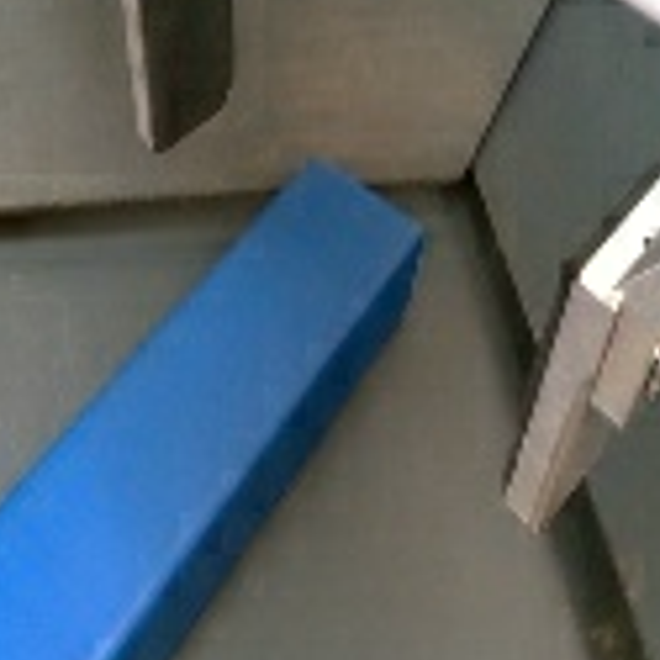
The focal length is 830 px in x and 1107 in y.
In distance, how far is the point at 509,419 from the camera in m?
0.197

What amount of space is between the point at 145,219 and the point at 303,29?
5.4 centimetres

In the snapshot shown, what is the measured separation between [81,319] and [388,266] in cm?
7.2

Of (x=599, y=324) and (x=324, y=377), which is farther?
(x=324, y=377)

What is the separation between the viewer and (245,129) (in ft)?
0.694

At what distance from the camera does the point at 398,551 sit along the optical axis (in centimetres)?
17.2

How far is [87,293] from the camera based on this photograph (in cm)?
19.9

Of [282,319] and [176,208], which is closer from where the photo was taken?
[282,319]

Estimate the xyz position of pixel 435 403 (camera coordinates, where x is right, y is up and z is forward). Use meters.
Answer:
(0.025, -0.013, 0.196)

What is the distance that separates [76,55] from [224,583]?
0.338 ft

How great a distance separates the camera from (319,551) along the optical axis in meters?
0.170

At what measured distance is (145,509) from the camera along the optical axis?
14.5 cm

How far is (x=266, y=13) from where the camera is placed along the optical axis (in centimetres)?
21.1

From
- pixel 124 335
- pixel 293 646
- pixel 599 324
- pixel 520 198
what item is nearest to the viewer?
pixel 599 324

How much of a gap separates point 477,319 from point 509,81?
2.00 inches

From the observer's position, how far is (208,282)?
177 mm

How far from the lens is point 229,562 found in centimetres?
16.0

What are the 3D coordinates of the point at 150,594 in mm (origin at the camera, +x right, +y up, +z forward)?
(-30, -33, 136)

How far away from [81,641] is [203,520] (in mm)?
27

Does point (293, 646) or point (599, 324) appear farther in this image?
point (293, 646)

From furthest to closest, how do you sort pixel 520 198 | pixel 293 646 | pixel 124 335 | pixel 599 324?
pixel 520 198, pixel 124 335, pixel 293 646, pixel 599 324

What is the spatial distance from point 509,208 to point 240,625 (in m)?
0.108

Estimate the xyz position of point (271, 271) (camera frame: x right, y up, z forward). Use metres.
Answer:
(-0.013, 0.009, 0.181)
